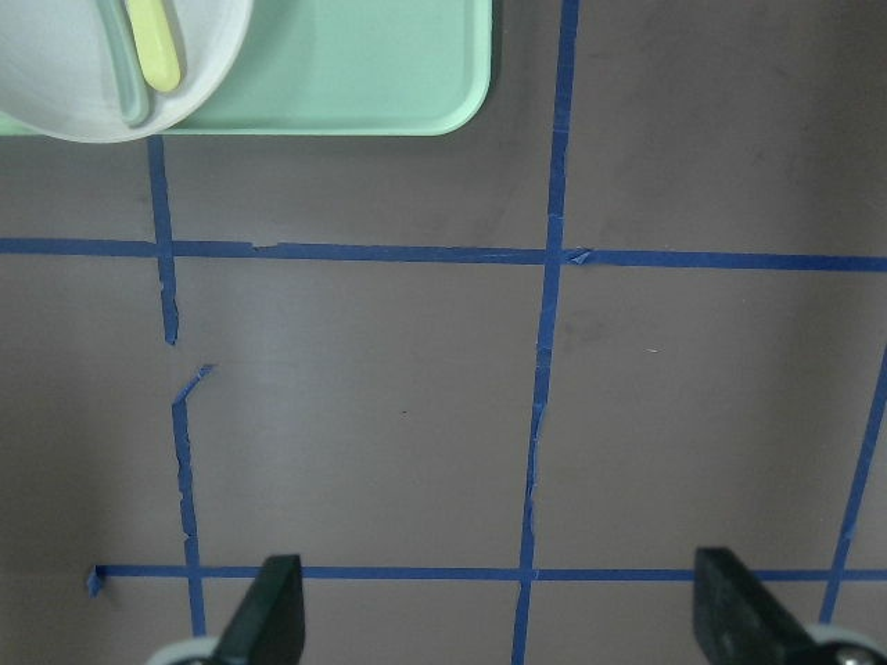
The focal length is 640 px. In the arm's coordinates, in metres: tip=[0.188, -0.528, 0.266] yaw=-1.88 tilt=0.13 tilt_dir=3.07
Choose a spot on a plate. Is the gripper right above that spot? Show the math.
Plate: pixel (57, 76)
Going straight down, the gripper lands at: (454, 331)
Error right in the image ≈ -0.226 m
Error up in the image ≈ 0.160 m
Image right, in the arm's axes = (cos(yaw), sin(yaw)) = (cos(-1.88), sin(-1.88)) = (-0.304, -0.953)
Image up, in the arm's axes = (-sin(yaw), cos(yaw)) = (0.953, -0.304)
Move = error right · image right + error up · image up = -0.226 · (-0.304, -0.953) + 0.160 · (0.953, -0.304) = (0.221, 0.167) m
Goal = tip + move = (0.188, -0.528) + (0.221, 0.167) = (0.409, -0.361) m
Length of the move = √(0.221² + 0.167²) = 0.277 m
Lined up (within 0.02 m)? 0.277 ≥ 0.02, so no
